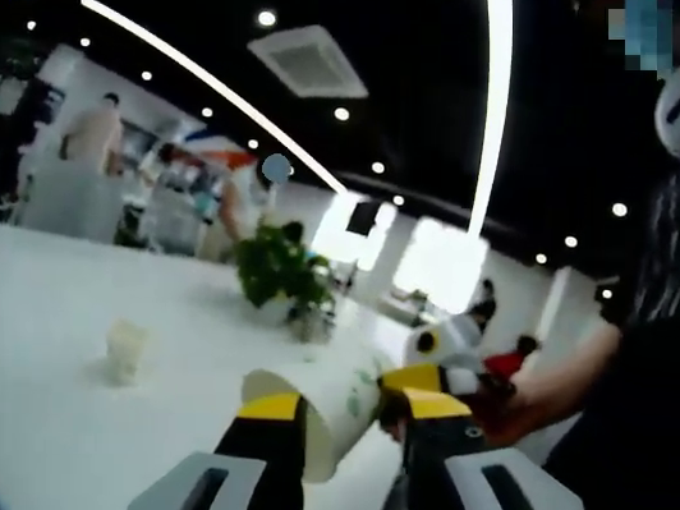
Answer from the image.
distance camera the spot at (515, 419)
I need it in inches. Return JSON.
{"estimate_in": 7.9}
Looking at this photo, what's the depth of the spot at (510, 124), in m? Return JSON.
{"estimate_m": 2.193}
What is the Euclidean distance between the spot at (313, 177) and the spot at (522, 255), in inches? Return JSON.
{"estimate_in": 199.6}
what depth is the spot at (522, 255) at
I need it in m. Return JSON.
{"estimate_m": 4.740}
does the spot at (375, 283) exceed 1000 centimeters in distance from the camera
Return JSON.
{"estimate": false}
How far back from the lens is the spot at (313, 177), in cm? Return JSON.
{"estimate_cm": 645.9}
